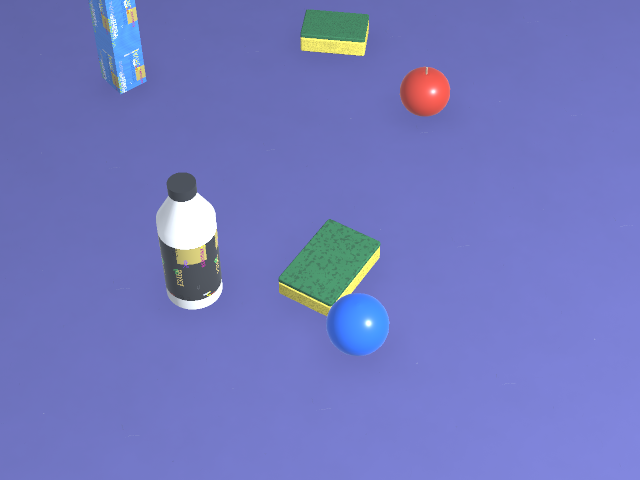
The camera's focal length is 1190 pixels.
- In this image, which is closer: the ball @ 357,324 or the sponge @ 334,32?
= ball
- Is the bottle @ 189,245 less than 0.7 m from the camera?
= No
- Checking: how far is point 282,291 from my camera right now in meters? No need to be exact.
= 1.3
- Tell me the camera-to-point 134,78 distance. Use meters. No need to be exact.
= 1.6
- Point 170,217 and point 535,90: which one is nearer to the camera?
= point 170,217
